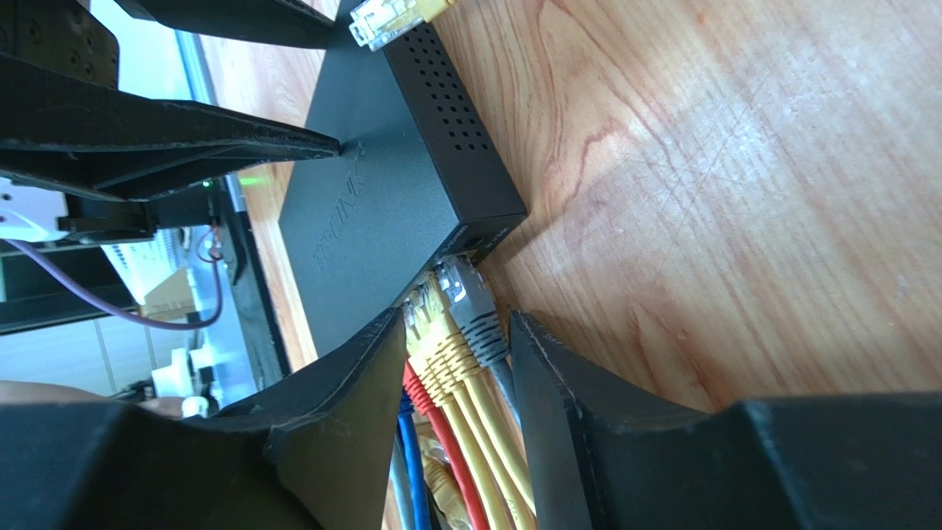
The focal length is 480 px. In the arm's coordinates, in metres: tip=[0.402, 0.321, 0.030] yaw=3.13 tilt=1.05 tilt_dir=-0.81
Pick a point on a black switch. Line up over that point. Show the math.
Black switch: pixel (376, 188)
Going straight down, the gripper lands at: (463, 318)
Offset right in the picture ≈ -0.039 m
Offset up in the picture ≈ 0.040 m
Picture right, in the arm's axes = (cos(yaw), sin(yaw)) = (cos(3.13), sin(3.13)) = (-1.000, 0.012)
Picture up, in the arm's axes = (-sin(yaw), cos(yaw)) = (-0.012, -1.000)
Move = offset right × picture right + offset up × picture up = -0.039 × (-1.000, 0.012) + 0.040 × (-0.012, -1.000) = (0.039, -0.040) m
New position = tip + move = (0.402, 0.321) + (0.039, -0.040) = (0.441, 0.281) m
Distance to move = √(0.039² + (-0.040)²) = 0.056 m
Lined up to begin with (within 0.02 m)? 0.056 ≥ 0.02, so no
